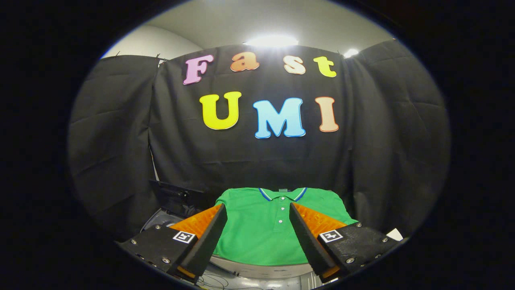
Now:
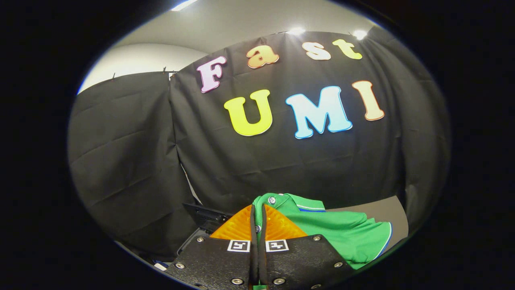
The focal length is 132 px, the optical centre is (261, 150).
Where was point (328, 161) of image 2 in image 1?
[280, 160]
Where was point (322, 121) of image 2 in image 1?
[280, 126]
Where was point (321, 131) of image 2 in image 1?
[277, 134]
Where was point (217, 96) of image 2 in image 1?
[196, 90]
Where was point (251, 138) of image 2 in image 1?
[217, 132]
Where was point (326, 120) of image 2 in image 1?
[284, 125]
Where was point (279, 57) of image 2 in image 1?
[259, 65]
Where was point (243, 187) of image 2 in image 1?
[201, 176]
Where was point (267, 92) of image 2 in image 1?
[239, 94]
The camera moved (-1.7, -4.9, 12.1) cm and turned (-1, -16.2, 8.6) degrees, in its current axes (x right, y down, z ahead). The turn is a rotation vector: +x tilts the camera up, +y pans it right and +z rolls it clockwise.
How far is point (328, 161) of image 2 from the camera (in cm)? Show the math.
Same point in image 1: (280, 160)
Lens distortion: too large to triangulate
Depth by eye ~ 74.0 cm
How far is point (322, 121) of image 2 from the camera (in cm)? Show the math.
Same point in image 1: (280, 126)
Lens distortion: too large to triangulate
Depth by eye ~ 70.1 cm
